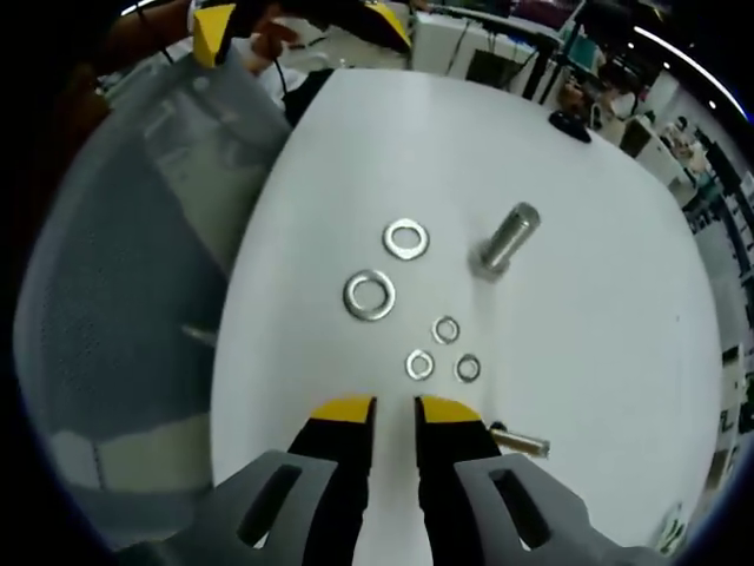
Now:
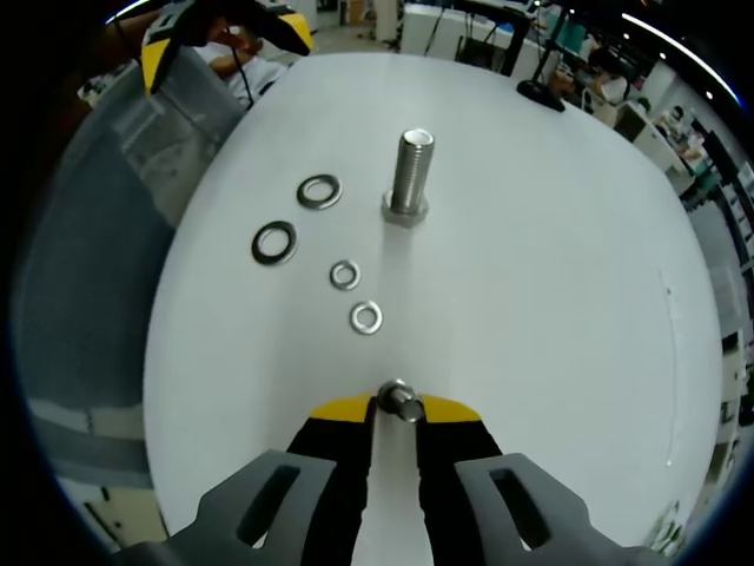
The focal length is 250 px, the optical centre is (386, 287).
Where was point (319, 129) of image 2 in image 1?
[385, 162]
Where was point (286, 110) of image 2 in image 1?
[339, 133]
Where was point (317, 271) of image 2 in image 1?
[415, 325]
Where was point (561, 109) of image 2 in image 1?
[588, 139]
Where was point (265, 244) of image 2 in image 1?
[356, 295]
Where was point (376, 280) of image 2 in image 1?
[470, 333]
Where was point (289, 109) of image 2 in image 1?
[342, 132]
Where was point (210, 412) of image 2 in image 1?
hidden
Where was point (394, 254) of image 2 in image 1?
[482, 308]
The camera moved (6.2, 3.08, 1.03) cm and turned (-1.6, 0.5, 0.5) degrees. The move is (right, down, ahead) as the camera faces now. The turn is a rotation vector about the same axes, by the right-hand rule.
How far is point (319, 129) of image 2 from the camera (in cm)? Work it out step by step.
Match in image 1: (385, 162)
Lens distortion: too large to triangulate
Estimated depth ≈ 20.6 cm
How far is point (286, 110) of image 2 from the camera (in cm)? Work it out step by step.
Match in image 1: (339, 133)
Lens distortion: too large to triangulate
Estimated depth ≈ 22.3 cm
